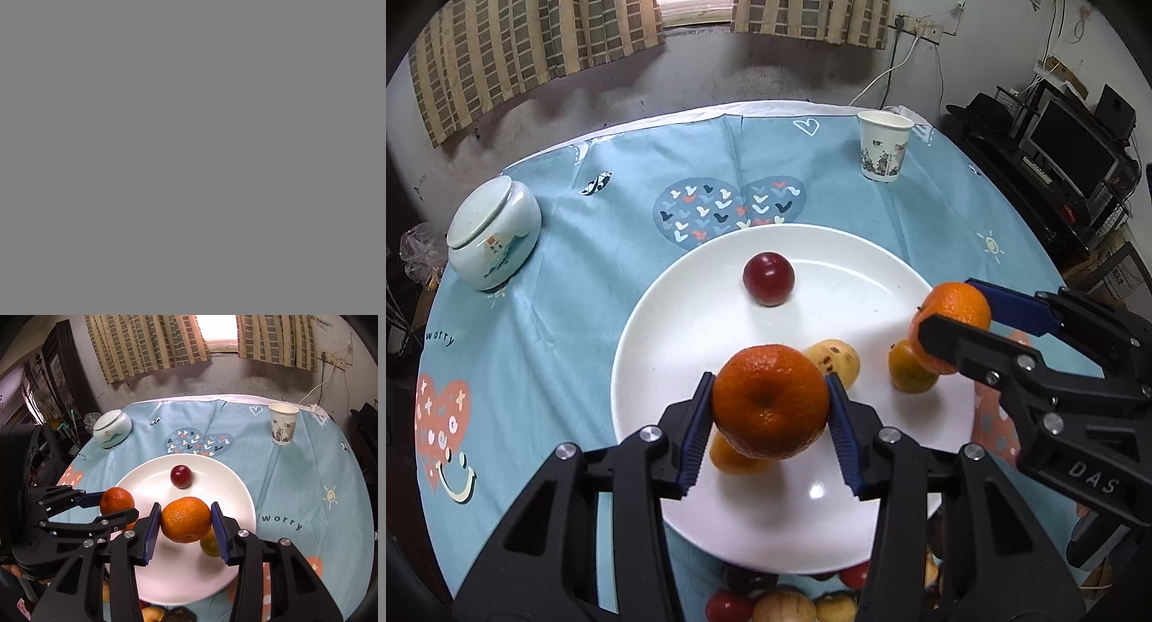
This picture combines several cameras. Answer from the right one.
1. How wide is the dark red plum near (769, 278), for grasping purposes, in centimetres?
3.8 centimetres
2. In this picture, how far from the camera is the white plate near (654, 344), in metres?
0.196 metres
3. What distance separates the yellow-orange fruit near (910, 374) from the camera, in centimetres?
17.8 centimetres
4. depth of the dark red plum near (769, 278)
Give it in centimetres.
20.9 centimetres
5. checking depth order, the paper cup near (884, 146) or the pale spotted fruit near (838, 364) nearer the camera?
the pale spotted fruit
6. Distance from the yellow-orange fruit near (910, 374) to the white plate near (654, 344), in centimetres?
17.8 centimetres
